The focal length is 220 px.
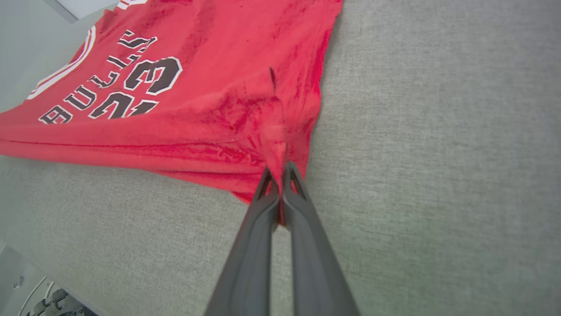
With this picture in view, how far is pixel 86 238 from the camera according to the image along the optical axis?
0.603 feet

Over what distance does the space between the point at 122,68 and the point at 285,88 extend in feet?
0.714

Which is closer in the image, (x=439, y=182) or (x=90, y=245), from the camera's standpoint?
(x=439, y=182)

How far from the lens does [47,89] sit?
0.291 metres

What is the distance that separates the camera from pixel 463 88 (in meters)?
0.132

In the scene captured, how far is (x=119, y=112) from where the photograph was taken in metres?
0.210

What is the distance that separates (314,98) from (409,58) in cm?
7.3

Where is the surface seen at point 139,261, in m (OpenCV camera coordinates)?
(-0.106, 0.081, 0.159)

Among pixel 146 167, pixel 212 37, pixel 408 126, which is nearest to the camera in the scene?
pixel 408 126

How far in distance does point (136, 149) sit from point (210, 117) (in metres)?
0.081

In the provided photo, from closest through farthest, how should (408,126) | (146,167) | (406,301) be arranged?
(406,301) → (408,126) → (146,167)

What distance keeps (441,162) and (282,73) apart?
0.402 feet

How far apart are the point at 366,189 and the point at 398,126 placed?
4.6 centimetres

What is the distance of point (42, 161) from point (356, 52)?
14.11 inches

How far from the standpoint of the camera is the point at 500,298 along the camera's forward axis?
93 mm

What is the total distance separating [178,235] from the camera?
15.4 cm

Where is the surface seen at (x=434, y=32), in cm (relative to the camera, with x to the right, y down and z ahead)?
(11.5, -9.1, 15.3)

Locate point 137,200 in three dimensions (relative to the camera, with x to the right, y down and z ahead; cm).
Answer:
(-11.8, 3.8, 17.7)

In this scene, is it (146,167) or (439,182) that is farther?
(146,167)

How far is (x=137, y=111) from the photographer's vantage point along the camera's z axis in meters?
0.202

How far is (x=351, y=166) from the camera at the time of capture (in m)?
0.133

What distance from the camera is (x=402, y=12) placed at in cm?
16.9

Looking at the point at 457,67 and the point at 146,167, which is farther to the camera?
the point at 146,167
